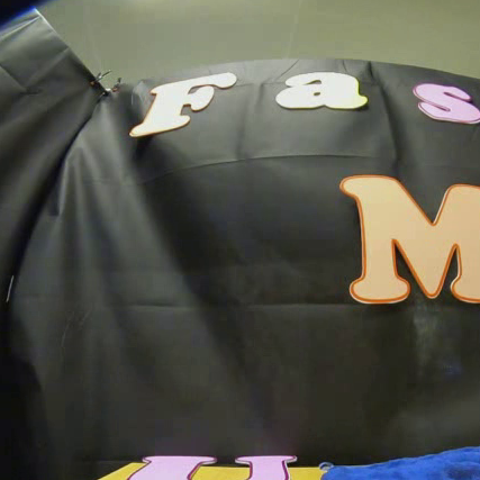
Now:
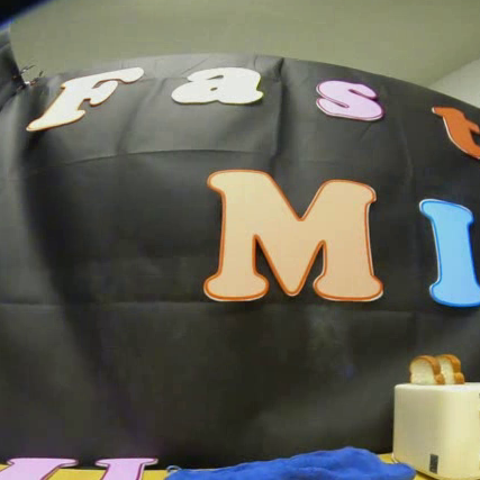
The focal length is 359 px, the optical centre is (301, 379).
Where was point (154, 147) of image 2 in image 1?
[275, 152]
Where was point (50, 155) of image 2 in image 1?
[165, 160]
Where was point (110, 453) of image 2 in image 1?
[249, 451]
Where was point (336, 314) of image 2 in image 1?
[471, 315]
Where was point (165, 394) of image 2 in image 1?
[310, 393]
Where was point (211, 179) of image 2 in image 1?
[344, 184]
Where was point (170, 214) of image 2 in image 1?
[307, 218]
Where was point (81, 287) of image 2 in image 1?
[221, 289]
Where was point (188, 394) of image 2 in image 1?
[333, 393]
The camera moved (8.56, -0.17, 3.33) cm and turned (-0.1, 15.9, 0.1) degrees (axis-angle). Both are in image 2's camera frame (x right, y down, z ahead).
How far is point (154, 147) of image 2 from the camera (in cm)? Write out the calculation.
Match in image 1: (275, 152)
Lens distortion: too large to triangulate
Depth ≈ 59.2 cm
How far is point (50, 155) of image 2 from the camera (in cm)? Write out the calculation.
Match in image 1: (165, 160)
Lens distortion: too large to triangulate
Depth ≈ 53.5 cm
